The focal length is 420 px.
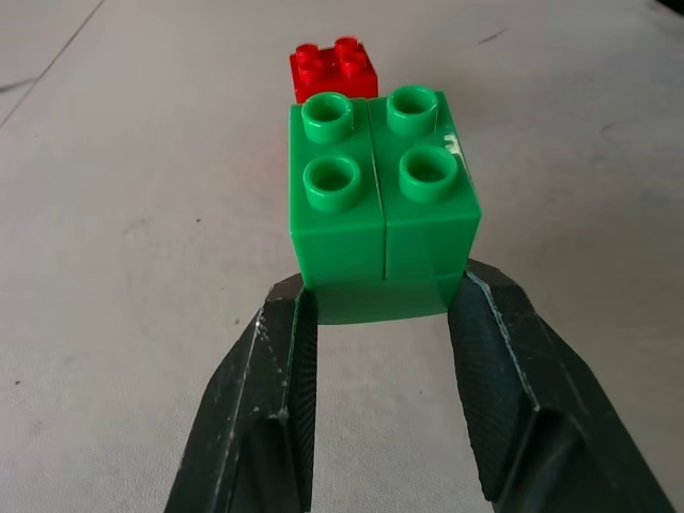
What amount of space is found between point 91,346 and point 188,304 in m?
0.037

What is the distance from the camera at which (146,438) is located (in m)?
0.125

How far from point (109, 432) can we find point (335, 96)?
120 millimetres

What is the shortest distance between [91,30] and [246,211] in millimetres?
255

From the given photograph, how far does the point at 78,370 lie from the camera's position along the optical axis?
14.3 cm

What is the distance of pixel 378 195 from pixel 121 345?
117 millimetres

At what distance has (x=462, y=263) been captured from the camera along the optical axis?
8.2 centimetres

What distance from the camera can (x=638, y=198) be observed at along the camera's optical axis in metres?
0.148

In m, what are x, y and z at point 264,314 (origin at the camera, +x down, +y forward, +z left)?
(0.010, 0.078, 0.014)

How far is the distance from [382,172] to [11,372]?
0.151 m

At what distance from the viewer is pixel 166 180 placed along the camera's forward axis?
0.619ft

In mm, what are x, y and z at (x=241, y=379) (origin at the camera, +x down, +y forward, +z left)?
(19, 65, 16)

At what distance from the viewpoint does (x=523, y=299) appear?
0.075 m

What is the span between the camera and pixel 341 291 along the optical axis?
0.090 meters

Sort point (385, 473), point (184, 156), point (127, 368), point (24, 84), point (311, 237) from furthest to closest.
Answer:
point (24, 84) > point (184, 156) > point (127, 368) > point (385, 473) > point (311, 237)

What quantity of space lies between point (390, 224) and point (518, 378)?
0.032 metres

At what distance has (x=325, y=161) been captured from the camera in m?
0.079

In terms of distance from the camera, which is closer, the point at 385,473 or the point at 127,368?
the point at 385,473

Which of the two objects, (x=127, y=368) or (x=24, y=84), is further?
(x=24, y=84)

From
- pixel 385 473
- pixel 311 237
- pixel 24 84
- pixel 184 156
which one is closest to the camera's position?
pixel 311 237

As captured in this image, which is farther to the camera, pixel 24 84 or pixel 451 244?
pixel 24 84

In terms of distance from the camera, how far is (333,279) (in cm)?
8.6

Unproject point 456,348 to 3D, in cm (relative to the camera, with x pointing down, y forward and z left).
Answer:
(2.2, 10.0, -2.7)
